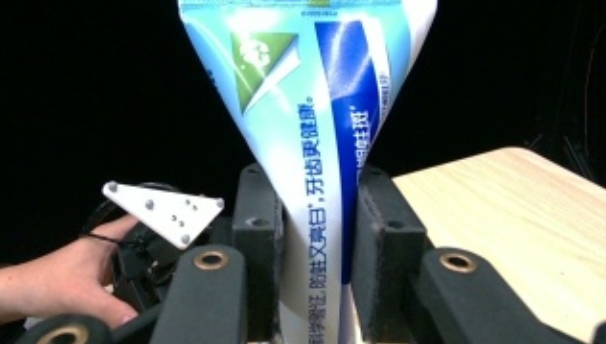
**Question:** Would you say pixel 254,283 sits under 4.9 cm away from the camera? Yes or no?
**Answer:** No

**Question:** Would you say pixel 499,75 sits under 97 cm away from the camera? Yes or no?
**Answer:** No

**Question:** Would you say pixel 315,168 sits under 5 cm away from the camera? Yes or no?
**Answer:** No

**Question:** Would you say pixel 284,296 sits under 17 cm away from the camera? Yes or no?
**Answer:** Yes

**Question:** Would you say pixel 196,233 sits under 20 cm away from the camera? Yes or no?
**Answer:** No

